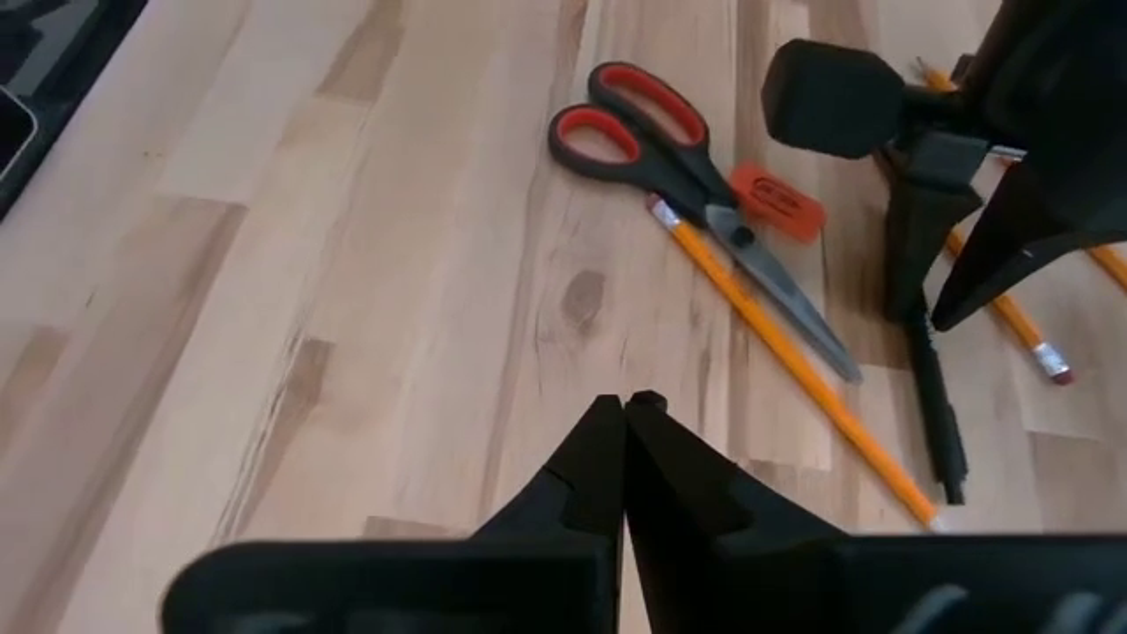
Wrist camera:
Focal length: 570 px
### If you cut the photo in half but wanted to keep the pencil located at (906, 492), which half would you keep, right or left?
Right

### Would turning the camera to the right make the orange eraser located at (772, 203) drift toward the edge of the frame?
No

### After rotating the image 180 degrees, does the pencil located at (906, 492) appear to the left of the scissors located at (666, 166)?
Yes

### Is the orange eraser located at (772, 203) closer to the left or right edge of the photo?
Right

